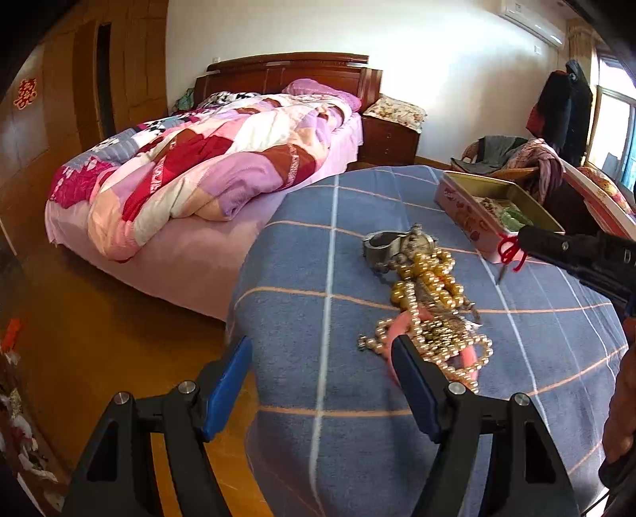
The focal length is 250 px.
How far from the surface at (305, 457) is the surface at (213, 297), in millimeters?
612

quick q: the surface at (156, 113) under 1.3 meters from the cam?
no

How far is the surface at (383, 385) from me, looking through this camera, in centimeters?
13.2

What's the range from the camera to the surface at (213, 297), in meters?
0.638

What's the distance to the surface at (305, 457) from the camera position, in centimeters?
10.1

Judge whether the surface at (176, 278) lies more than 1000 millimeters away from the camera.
no

